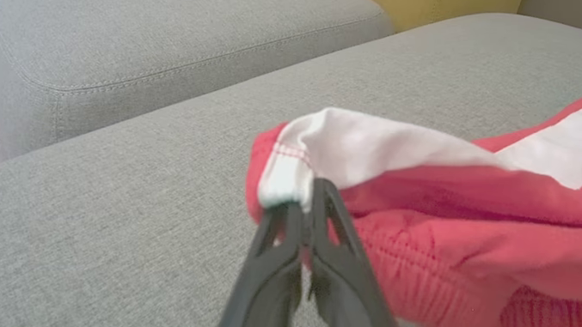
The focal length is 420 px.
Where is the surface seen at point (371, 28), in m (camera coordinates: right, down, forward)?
(0.127, -0.212, 0.653)

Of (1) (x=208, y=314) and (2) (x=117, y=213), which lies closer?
(1) (x=208, y=314)

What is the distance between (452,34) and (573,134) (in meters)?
0.313

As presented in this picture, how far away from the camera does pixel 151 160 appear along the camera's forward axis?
264mm

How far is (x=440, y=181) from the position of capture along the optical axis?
12.3 cm

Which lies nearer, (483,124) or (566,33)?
(483,124)

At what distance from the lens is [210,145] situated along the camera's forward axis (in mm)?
276

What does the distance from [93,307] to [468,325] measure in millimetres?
146

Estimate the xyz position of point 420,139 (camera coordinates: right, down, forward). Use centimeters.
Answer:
(3.6, -0.7, 11.7)

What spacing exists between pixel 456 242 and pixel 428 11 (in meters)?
0.676

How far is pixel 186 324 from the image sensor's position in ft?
0.558

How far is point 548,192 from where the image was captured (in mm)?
138

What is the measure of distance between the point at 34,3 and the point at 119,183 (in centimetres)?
46.7

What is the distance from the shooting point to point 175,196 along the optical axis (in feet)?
0.762

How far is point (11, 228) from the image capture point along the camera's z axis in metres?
0.215

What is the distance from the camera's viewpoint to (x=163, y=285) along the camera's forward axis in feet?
0.605

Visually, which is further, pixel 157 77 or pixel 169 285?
pixel 157 77
